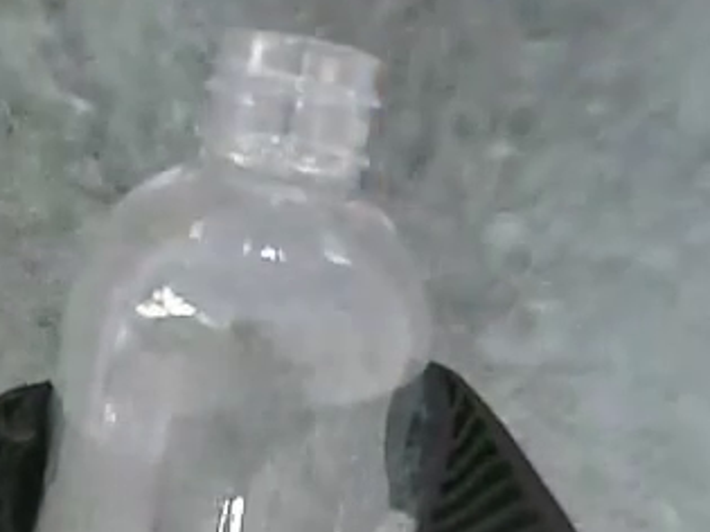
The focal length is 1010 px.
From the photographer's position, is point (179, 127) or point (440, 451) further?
point (179, 127)

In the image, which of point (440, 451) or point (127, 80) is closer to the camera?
point (440, 451)

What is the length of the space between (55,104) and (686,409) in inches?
6.27

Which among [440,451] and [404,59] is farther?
[404,59]

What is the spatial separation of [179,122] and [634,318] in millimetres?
113

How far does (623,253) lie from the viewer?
233 millimetres

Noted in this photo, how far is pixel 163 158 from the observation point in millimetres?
200

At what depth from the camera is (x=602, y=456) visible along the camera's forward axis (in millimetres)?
243

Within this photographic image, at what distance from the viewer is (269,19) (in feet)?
0.66

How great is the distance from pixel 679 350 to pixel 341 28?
0.11 m

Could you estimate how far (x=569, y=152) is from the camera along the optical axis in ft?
0.74

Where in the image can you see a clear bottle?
(244, 357)

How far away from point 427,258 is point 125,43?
78 millimetres

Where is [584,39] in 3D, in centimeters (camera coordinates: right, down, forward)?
(4.9, -4.8, 22.0)

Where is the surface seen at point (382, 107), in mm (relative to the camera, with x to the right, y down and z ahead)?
(6, -33, 211)

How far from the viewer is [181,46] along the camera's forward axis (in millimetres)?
197

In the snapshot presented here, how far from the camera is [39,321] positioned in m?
0.20

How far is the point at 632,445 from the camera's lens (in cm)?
24.5
